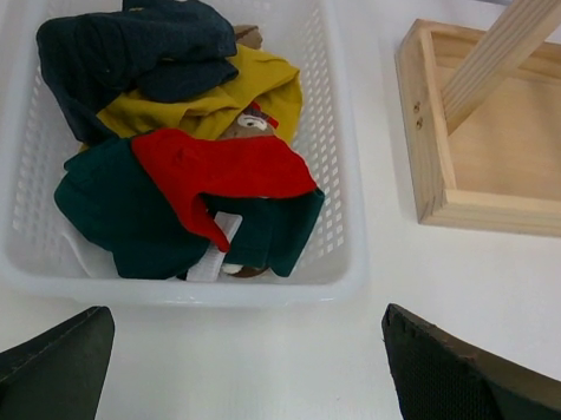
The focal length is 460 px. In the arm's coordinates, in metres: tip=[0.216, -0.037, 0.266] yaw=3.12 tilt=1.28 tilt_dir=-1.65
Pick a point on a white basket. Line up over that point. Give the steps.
White basket: pixel (30, 251)
Spot straight below the gripper: (190, 400)
Error right in the image ≈ -0.123 m
Error up in the image ≈ 0.093 m
Image right, in the arm's axes = (cos(yaw), sin(yaw)) = (cos(3.12), sin(3.12)) = (-1.000, 0.022)
Image up, in the arm's axes = (-sin(yaw), cos(yaw)) = (-0.022, -1.000)
Move = error right × image right + error up × image up = -0.123 × (-1.000, 0.022) + 0.093 × (-0.022, -1.000) = (0.121, -0.096) m
New position = tip + move = (0.216, -0.037) + (0.121, -0.096) = (0.337, -0.133) m
Length of the move = √(0.121² + (-0.096)²) = 0.154 m
Lined up already (within 0.02 m)? 0.154 ≥ 0.02, so no
